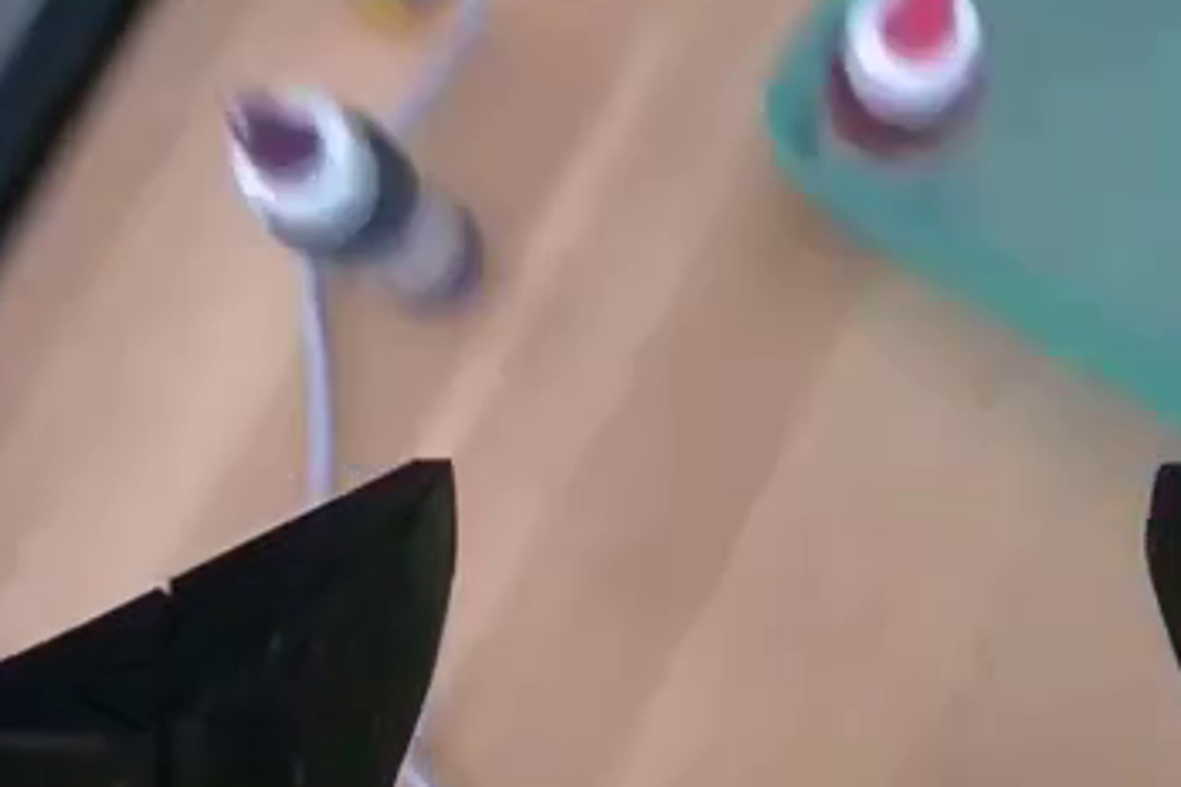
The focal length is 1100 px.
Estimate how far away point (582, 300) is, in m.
0.322
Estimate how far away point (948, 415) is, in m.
0.311
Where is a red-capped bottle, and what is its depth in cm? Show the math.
Pixel: (907, 79)
Edges: (836, 57), (982, 57)
Size in pixels = 982 − 836 = 146 px
Actual size ≈ 3.0 cm
Distance = focal length × actual size ÷ size in pixels = 1100 × 3.0 ÷ 146 = 22.6 cm
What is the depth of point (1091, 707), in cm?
29.6
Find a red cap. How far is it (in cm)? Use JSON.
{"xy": [921, 11], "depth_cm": 22.4}
